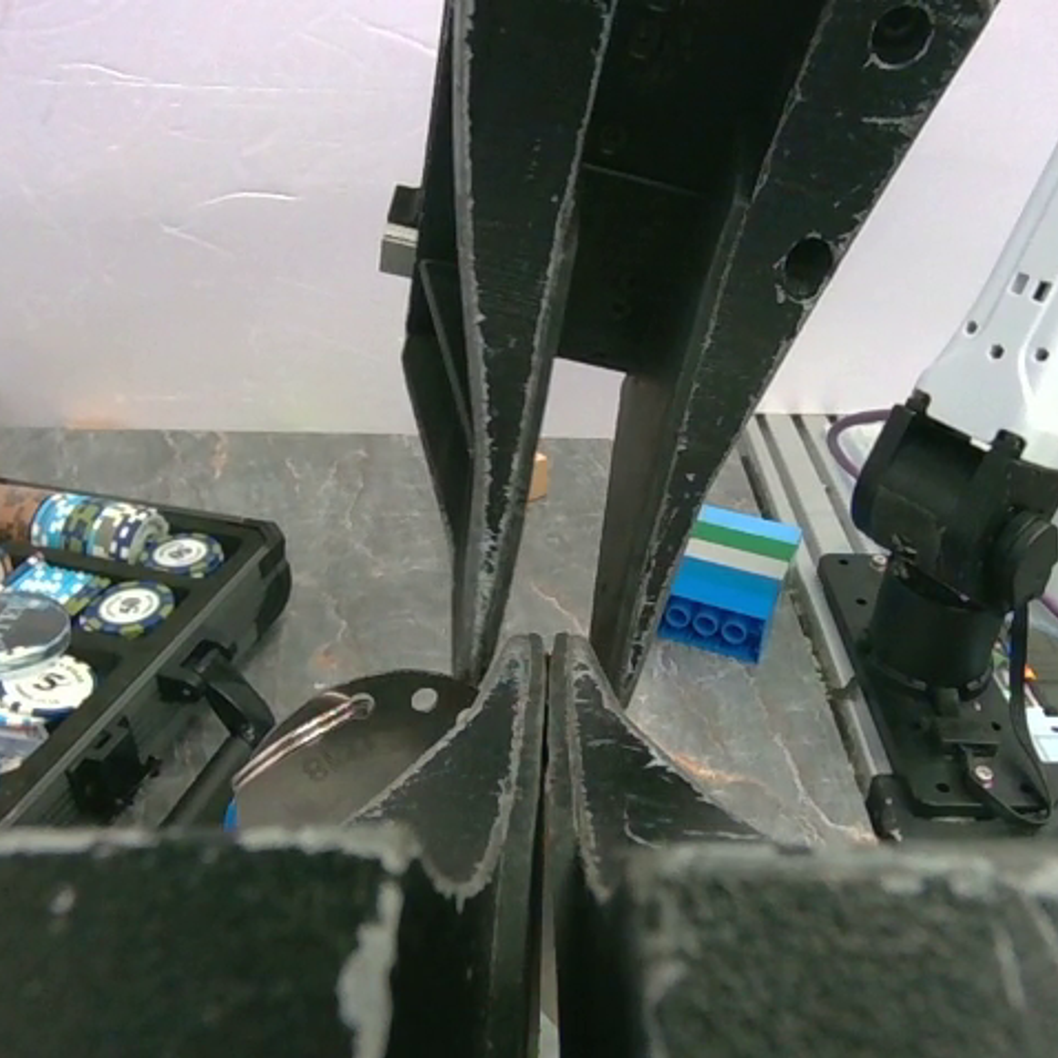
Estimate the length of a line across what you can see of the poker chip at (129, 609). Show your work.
Physical size ≈ 3.8 cm
Endpoints: (87, 609), (171, 609)
Size in the image = 171 - 87 = 84 px
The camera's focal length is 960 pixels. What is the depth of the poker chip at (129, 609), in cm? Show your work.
Distance = focal length · physical size / size in the image = 960 · 3.8 / 84 = 43.4 cm
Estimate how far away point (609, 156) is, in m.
0.15
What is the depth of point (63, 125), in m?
0.64
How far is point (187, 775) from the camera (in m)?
0.43
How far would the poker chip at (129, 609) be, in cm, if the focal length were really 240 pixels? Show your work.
Distance = focal length · physical size / size in the image = 240 · 3.8 / 84 = 10.9 cm
